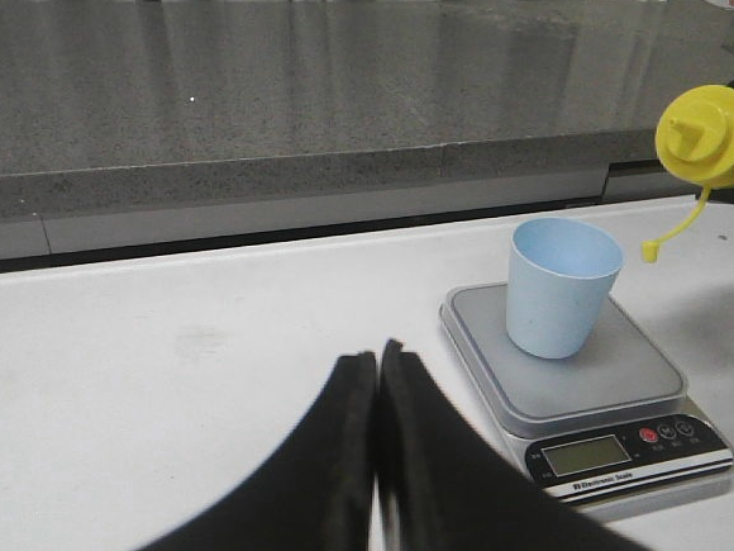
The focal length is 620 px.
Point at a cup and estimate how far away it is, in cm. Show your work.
Pixel: (566, 262)
Endpoints: (551, 357), (572, 219)
Size in pixels = √((572 − 551)² + (357 − 219)²) = 140 px
Real size ≈ 10.0 cm
Distance = focal length × real size ÷ size in pixels = 620 × 10.0 ÷ 140 = 44.3 cm
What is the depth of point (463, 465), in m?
0.078
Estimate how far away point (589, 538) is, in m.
0.062
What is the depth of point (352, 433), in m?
0.089
